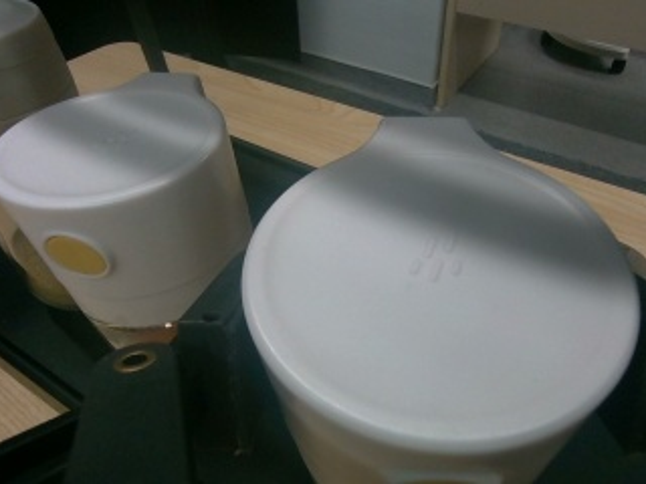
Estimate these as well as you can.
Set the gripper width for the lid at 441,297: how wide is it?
6.3 centimeters
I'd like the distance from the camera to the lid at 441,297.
6.9 centimeters
